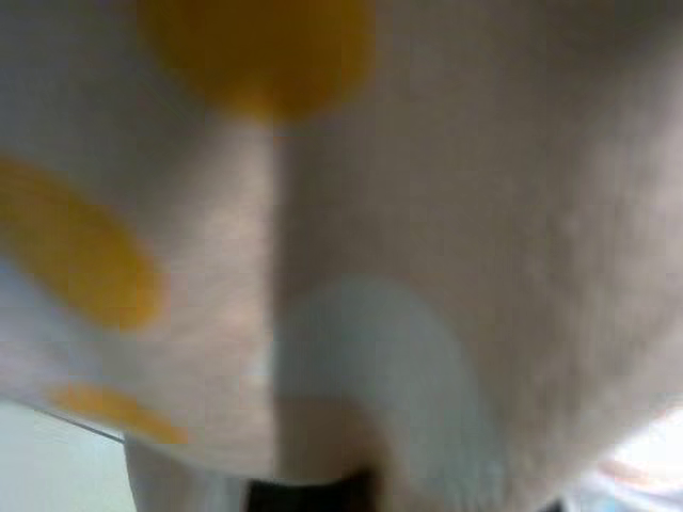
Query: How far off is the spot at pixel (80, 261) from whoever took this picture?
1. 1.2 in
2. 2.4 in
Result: 2
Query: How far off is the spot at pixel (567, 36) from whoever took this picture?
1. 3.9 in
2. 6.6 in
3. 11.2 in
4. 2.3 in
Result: 4
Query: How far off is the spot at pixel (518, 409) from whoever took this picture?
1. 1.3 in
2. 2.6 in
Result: 2
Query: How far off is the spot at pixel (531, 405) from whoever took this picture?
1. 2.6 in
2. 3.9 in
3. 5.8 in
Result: 1
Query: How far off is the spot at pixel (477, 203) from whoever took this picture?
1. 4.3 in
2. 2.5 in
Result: 2
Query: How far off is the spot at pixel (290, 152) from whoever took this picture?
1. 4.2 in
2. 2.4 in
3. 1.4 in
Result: 2
